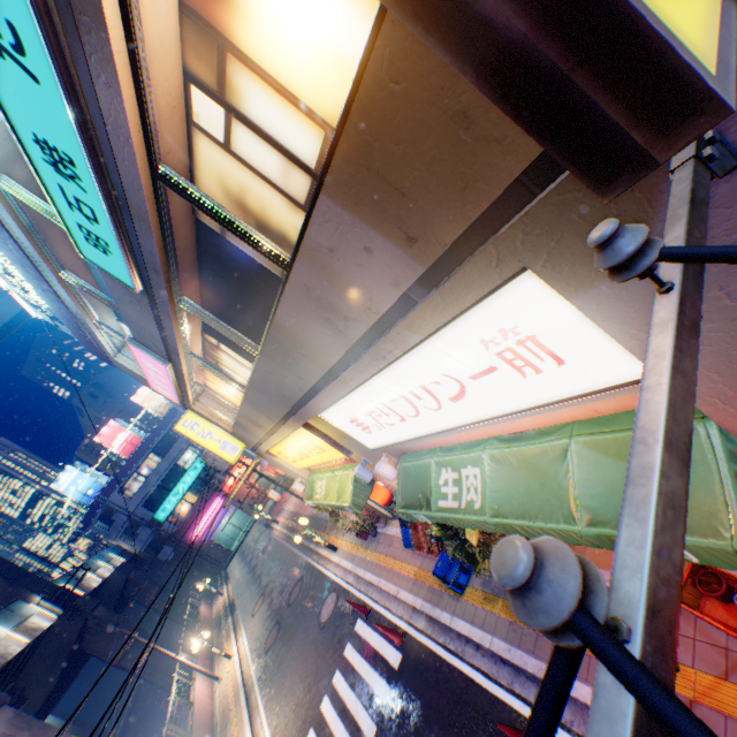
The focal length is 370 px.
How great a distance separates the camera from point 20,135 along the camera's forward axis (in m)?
3.74

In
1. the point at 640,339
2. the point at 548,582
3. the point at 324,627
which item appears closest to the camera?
the point at 548,582

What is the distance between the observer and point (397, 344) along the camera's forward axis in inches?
146

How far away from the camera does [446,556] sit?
9.66 m

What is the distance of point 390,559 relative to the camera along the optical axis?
12320 mm

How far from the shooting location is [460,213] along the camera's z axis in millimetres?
2240

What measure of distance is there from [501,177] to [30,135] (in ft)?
15.0

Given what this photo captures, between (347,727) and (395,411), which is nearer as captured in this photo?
(395,411)

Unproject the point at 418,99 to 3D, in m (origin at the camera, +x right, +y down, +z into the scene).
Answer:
(0.25, -1.35, 1.85)

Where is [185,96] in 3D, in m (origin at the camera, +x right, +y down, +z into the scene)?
(-1.62, -2.42, 3.28)

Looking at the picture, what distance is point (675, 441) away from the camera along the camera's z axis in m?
0.80

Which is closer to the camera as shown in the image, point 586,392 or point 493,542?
point 586,392

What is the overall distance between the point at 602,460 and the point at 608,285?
1.97 meters

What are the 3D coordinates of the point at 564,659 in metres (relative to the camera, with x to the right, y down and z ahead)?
(0.31, 0.46, 0.58)

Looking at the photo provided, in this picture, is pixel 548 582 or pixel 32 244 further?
pixel 32 244

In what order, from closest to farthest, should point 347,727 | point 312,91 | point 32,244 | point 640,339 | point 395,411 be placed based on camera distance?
1. point 640,339
2. point 312,91
3. point 395,411
4. point 32,244
5. point 347,727

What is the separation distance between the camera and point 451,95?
1766 millimetres

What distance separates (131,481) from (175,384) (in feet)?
132

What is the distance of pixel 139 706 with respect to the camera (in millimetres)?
39688

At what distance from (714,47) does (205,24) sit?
10.5 ft

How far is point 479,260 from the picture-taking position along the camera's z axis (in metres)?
2.45

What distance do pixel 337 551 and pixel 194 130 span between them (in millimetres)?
16734

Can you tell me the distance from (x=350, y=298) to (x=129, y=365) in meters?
12.3
